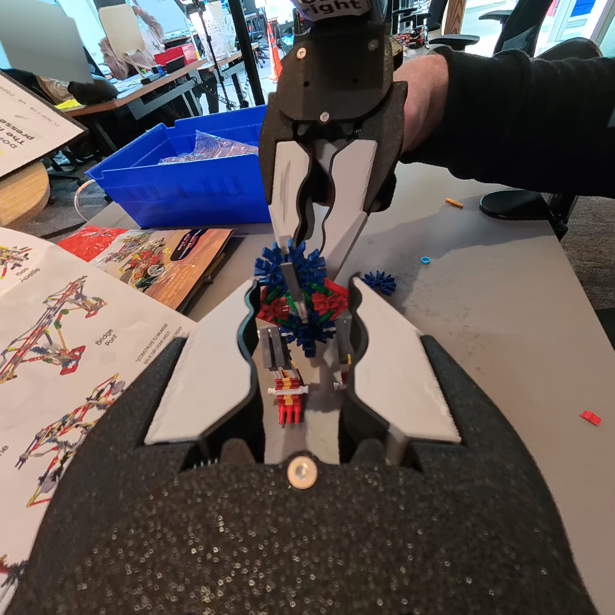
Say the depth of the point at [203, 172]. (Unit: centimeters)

34.2 cm

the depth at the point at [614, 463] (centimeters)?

15.7 cm

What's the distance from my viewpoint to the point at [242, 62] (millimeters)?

2853 mm

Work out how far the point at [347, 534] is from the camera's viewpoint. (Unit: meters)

0.043 m

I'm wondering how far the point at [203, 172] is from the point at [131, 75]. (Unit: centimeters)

262.9 cm

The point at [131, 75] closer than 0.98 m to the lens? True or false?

false

